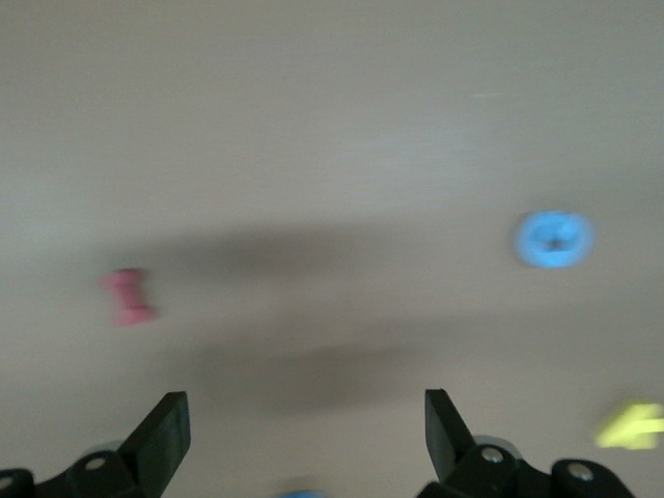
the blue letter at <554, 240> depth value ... 0.22 meters
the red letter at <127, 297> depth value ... 0.23 meters
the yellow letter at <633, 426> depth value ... 0.23 meters
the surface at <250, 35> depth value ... 0.22 meters
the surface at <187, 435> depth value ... 0.15 meters
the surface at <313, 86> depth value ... 0.22 meters
